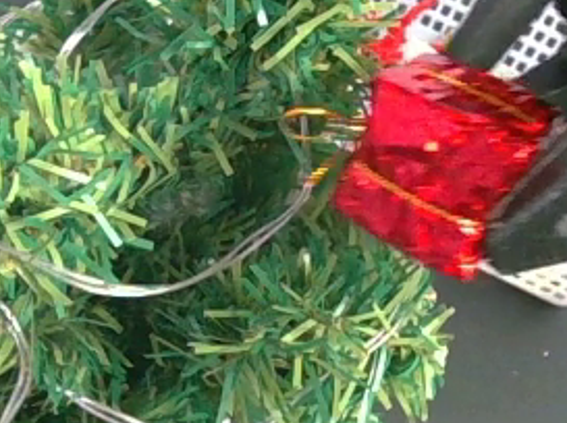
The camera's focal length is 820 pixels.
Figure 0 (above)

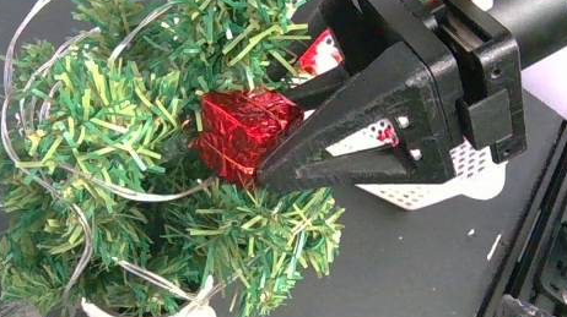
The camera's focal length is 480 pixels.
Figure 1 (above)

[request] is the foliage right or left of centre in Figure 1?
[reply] left
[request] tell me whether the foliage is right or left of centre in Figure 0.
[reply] left
